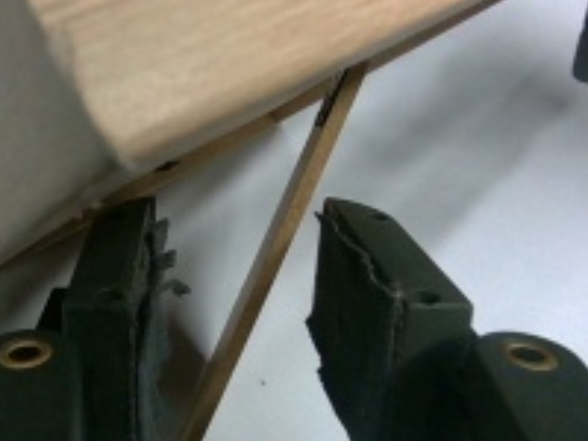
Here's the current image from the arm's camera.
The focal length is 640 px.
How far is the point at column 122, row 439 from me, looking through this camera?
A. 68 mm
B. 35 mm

A. 68 mm

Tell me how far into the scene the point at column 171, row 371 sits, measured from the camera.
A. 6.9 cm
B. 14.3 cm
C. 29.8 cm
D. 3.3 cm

B. 14.3 cm

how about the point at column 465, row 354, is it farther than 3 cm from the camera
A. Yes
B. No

A. Yes

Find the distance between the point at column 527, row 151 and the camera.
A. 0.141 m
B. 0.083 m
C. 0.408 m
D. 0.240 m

D. 0.240 m

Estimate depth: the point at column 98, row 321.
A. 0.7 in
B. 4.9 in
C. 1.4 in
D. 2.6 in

D. 2.6 in

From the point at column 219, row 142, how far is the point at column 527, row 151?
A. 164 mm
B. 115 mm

B. 115 mm

